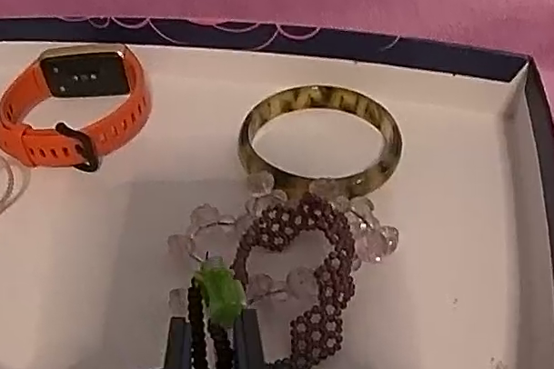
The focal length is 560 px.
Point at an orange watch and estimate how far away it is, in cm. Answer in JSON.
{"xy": [90, 69], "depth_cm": 24.2}
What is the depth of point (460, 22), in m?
0.26
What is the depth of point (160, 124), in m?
0.23
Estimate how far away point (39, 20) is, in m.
0.26
